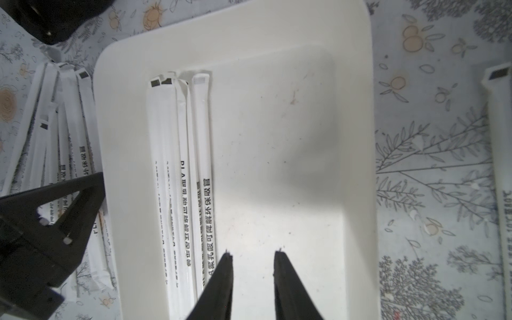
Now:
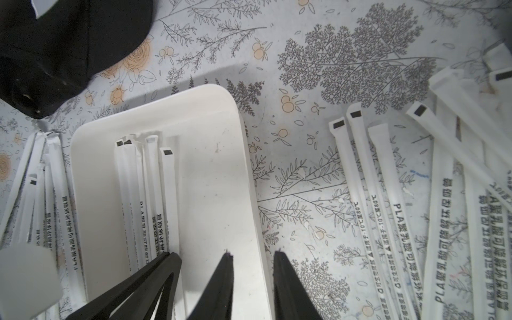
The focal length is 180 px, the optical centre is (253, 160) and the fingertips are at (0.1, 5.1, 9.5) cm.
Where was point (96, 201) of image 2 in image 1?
[125, 155]
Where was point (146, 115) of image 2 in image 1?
[194, 41]
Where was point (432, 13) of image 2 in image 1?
out of view
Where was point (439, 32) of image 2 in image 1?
out of view
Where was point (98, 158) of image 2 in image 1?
[128, 100]
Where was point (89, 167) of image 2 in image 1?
[117, 108]
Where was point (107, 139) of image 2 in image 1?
[139, 75]
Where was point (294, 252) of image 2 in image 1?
[387, 247]
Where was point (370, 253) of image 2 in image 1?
[511, 262]
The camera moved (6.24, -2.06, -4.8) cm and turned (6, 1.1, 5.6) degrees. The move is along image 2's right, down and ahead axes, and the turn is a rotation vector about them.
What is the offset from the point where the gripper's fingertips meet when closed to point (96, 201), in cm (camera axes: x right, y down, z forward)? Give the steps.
In image 1: (125, 155)
Lens distortion: small
Without the rotation = (125, 155) rotated by (-6, -1.1, -5.6) degrees = (120, 187)
Shift in x = 120 − 96 = 24 px
Pixels from centre = 120 − 253 = -133 px
Depth = (focal length × move right − pixels from centre × move ahead) / shift = (180 × 6.24 − (-133) × (-4.8)) / 24 = (1123.2 − 638.4) / 24 = 484.8 / 24 = 20.2 cm
Right of the camera ≈ -17.7 cm
Down from the camera ≈ 4.3 cm
From the fingertips = (right, down, depth) − fingertips = (-17.7, 4.3, 20.2) − (0.1, 5.1, 9.5) = (-17.8, -0.8, 10.7) cm
Between the fingers? no
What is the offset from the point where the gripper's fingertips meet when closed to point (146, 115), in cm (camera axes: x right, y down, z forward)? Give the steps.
In image 1: (194, 41)
Lens distortion: small
Without the rotation = (194, 41) rotated by (-6, -1.1, -5.6) degrees = (184, 72)
Shift in y = 72 − 115 = -43 px
Pixels from centre = 72 − 160 = -88 px
Depth = (focal length × move down − pixels from centre × move ahead) / shift = (180 × (-2.06) − (-88) × (-4.8)) / (-43) = (-370.8 − 422.4) / (-43) = -793.2 / (-43) = 18.4 cm
Right of the camera ≈ -11.0 cm
Down from the camera ≈ -4.3 cm
From the fingertips = (right, down, depth) − fingertips = (-11.0, -4.3, 18.4) − (0.1, 5.1, 9.5) = (-11.1, -9.4, 8.9) cm
Between the fingers? no
